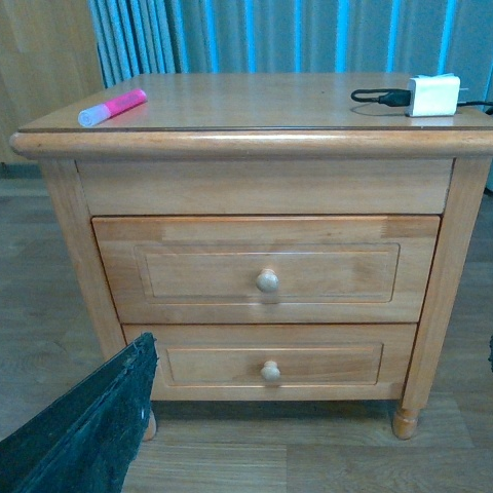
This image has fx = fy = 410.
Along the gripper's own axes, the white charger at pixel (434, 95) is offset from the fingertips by 0.147 m to the right, 0.000 m up and 0.365 m forward.
